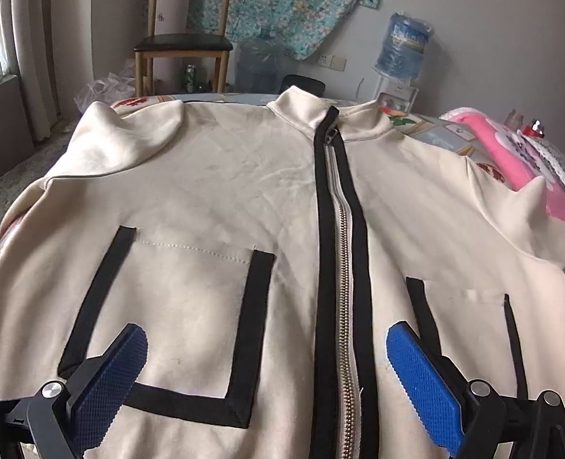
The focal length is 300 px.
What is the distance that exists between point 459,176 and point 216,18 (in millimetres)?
1554

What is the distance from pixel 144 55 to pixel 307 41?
88.2 centimetres

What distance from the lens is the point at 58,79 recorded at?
1008 mm

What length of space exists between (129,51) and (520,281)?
1.720m

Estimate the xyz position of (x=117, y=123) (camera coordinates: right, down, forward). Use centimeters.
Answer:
(-17.0, -11.3, 25.8)

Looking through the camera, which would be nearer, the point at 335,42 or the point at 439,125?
the point at 439,125

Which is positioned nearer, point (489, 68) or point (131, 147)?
point (131, 147)

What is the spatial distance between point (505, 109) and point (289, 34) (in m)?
1.467

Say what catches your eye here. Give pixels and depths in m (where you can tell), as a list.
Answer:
- wooden chair (184, 41): 0.913 m
- water dispenser (400, 55)

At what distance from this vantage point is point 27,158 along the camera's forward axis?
86.8 cm

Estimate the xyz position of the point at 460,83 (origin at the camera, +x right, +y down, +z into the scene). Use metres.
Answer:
(1.105, -0.908, 1.408)

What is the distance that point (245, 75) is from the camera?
1.412m

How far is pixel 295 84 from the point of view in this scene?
136.2cm

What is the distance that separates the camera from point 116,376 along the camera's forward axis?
7.4 cm

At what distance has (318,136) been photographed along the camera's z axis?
318 millimetres

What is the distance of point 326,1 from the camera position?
3.863ft

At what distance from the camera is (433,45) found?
4.221 feet

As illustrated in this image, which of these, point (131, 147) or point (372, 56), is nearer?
point (131, 147)
